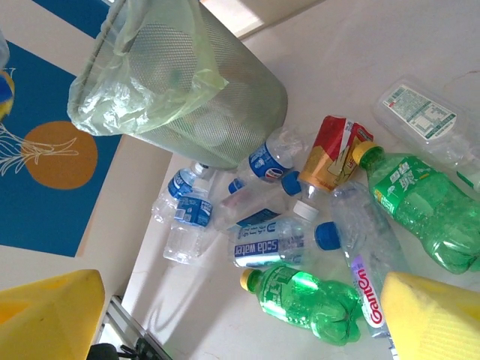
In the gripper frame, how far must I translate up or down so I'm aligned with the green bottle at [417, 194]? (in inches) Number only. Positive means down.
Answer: +2.2
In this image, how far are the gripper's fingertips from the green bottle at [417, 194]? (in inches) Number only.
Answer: 9.1
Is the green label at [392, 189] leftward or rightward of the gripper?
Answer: right
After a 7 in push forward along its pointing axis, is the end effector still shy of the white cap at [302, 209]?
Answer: yes
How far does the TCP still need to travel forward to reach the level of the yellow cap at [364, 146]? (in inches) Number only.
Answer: 9.8
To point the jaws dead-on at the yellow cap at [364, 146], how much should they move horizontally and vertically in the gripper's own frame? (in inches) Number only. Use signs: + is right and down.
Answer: [+5.5, +1.7]
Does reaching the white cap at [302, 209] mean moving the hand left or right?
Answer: right
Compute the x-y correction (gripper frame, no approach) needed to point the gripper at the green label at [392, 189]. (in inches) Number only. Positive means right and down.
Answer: [+5.6, +2.4]
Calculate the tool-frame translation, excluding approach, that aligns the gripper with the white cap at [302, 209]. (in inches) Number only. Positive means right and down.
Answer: [+3.0, +5.1]
